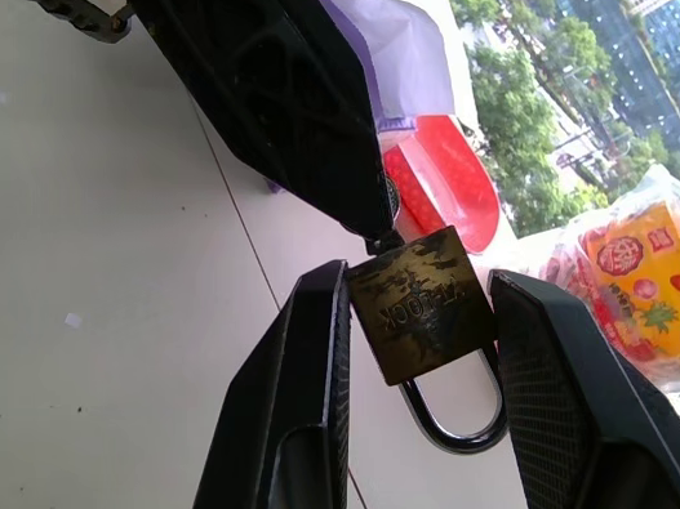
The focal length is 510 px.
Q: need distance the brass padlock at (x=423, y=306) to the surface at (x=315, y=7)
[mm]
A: 57 mm
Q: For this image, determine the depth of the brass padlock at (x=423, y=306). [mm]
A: 100 mm
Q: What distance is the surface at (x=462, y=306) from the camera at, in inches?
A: 4 in
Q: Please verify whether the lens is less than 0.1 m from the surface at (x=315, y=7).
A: yes
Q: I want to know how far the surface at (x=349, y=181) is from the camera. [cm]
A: 9 cm
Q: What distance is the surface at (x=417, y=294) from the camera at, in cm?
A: 10 cm
